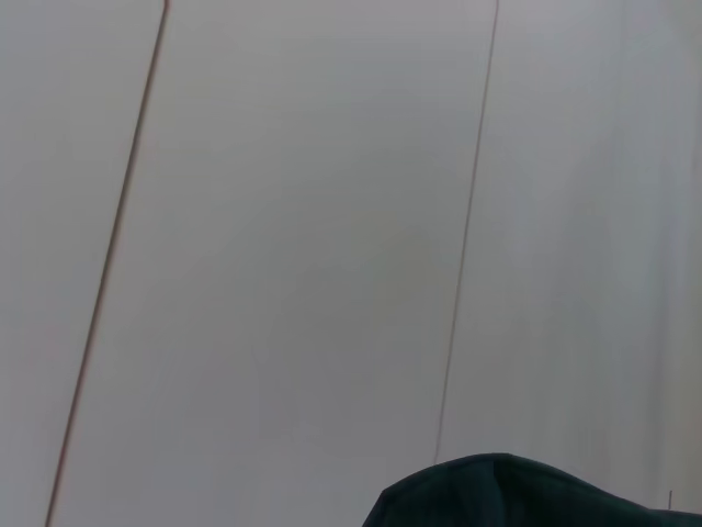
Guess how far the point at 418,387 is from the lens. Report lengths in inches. 24.3 in
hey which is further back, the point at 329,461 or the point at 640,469 the point at 640,469
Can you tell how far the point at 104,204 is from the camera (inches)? 15.5 in
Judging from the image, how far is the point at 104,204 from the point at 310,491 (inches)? 10.7 in
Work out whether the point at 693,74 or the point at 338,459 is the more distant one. the point at 693,74
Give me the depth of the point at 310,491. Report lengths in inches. 20.5 in
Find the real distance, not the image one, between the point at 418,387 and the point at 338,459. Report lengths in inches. 4.5 in
